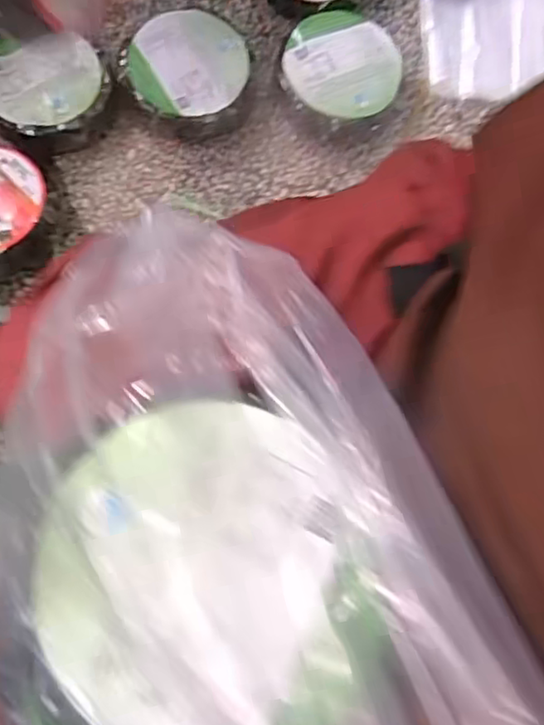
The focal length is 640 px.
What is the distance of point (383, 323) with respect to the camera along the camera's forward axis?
389 mm

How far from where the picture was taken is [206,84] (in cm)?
81.5

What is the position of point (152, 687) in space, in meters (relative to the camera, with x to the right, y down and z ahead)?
(-0.050, 0.130, 0.257)

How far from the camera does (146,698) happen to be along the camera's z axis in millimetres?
253

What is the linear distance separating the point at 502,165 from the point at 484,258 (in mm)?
41

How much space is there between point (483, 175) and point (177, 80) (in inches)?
25.08

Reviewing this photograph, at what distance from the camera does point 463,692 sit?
7.07 inches

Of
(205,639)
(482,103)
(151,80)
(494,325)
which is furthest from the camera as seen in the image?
(482,103)

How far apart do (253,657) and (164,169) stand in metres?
0.720

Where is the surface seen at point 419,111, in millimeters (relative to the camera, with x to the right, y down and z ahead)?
(199, -353, 920)

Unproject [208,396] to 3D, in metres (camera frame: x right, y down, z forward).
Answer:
(-0.031, 0.016, 0.298)

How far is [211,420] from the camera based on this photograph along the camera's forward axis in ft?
0.978

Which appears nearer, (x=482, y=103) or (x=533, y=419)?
(x=533, y=419)

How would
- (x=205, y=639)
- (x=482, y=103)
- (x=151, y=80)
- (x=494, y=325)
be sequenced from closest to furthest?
(x=205, y=639) → (x=494, y=325) → (x=151, y=80) → (x=482, y=103)

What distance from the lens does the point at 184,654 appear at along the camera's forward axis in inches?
10.48

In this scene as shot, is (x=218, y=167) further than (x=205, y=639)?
Yes

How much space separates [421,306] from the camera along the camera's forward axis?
0.371m

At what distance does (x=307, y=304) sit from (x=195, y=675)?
157 millimetres

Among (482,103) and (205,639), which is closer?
(205,639)

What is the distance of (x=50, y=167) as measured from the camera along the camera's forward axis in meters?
0.831

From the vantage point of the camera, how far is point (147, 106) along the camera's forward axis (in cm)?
81.4

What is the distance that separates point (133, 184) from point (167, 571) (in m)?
0.674

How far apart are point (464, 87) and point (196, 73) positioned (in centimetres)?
37.4
